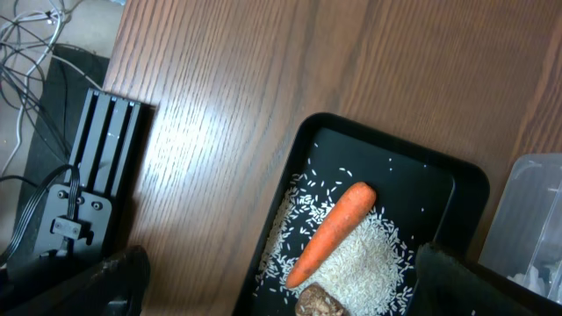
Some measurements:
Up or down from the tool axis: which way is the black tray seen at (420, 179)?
Down
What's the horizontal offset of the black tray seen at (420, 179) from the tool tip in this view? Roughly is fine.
14 centimeters to the right
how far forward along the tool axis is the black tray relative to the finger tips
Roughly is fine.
About 19 centimeters
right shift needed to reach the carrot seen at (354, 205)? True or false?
True
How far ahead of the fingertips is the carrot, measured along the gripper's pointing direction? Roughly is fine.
About 16 centimeters
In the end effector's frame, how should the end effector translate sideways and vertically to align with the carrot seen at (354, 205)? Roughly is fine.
7 centimeters to the right; 9 centimeters down
